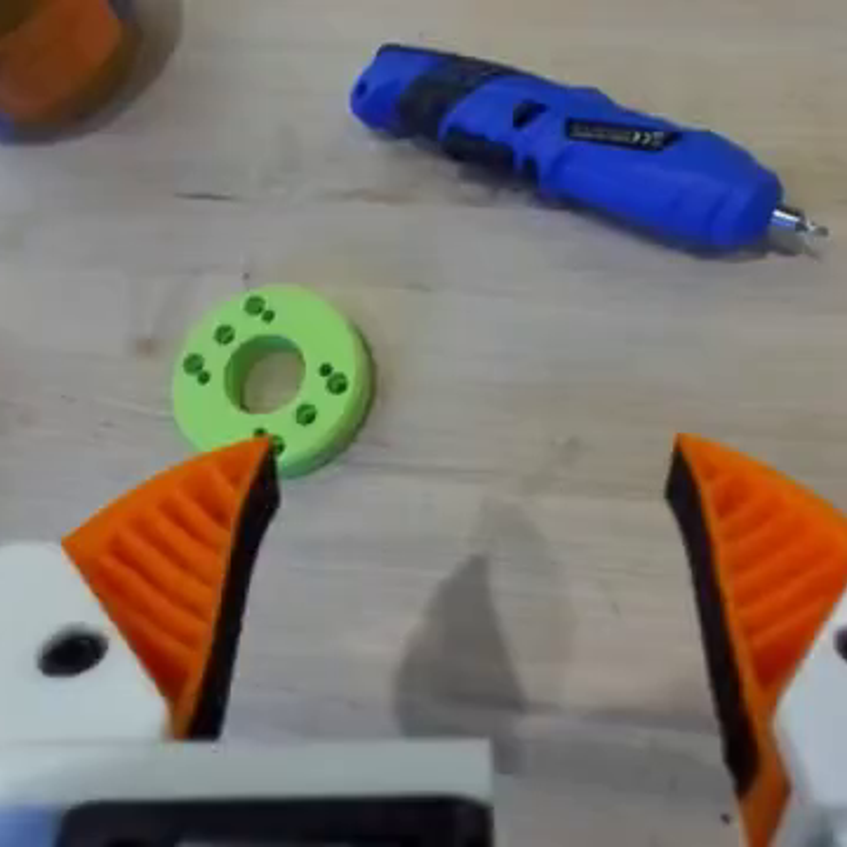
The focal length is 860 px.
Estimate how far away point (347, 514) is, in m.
0.315
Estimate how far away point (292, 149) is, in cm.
35.6
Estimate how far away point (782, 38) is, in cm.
33.4
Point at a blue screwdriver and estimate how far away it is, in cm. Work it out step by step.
Position in the image: (612, 161)
Endpoints: (575, 202), (612, 101)
Size in pixels = sqrt((612 - 575)^2 + (202 - 101)^2) = 108 px
True size ≈ 3.7 cm
Distance from the camera = focal length * true size / size in pixels = 860 * 3.7 / 108 = 29.5 cm
